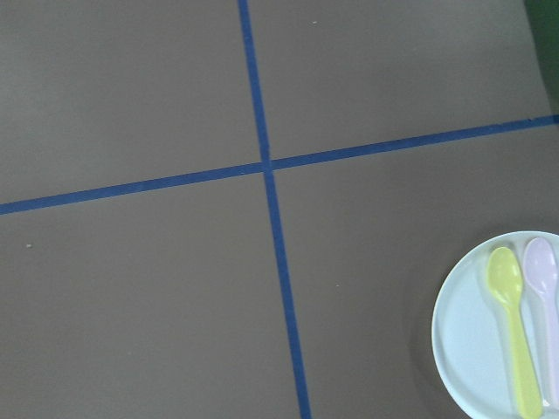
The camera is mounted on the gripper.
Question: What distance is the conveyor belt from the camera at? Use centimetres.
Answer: no conveyor belt in view

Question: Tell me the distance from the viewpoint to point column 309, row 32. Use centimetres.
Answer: approximately 43.7 cm

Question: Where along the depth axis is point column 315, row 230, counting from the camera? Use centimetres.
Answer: approximately 41.8 cm

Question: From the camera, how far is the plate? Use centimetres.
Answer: approximately 38.9 cm

